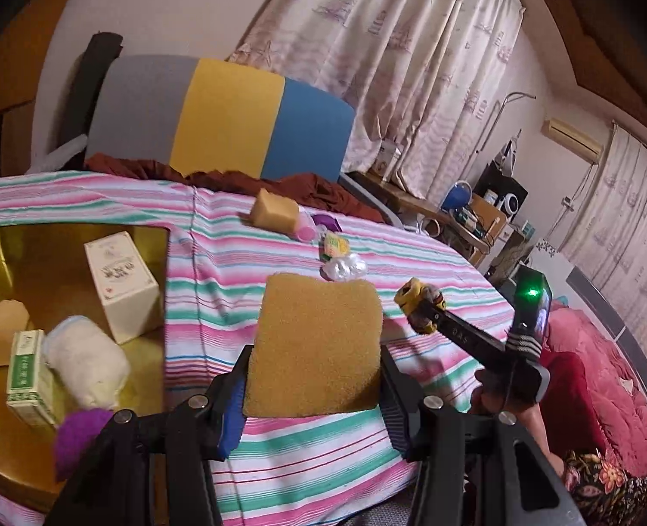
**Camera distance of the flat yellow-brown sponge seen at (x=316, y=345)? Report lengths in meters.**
It's 0.109 m away.

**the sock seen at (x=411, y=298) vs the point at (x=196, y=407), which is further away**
The sock seen at (x=411, y=298).

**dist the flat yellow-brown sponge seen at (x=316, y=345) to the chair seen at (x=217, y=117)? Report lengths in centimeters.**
It's about 101.9 cm.

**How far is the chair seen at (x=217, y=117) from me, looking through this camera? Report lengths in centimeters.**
Roughly 83.8 cm from the viewpoint.

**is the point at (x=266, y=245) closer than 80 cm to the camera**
Yes.

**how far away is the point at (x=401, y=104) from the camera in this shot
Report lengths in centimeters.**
Estimated at 121.1 cm.

